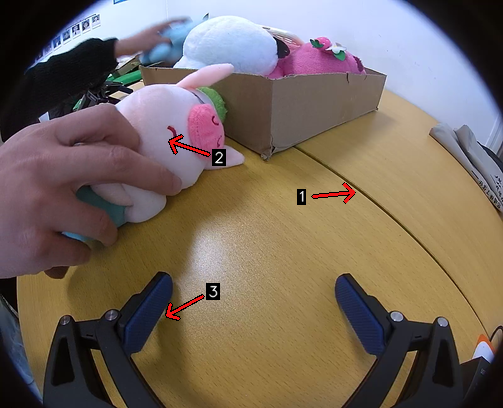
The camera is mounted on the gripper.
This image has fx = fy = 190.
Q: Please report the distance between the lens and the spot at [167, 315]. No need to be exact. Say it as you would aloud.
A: Nine centimetres
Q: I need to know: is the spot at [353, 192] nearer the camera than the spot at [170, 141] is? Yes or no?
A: No
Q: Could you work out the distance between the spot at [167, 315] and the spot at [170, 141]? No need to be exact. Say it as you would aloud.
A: Ten centimetres
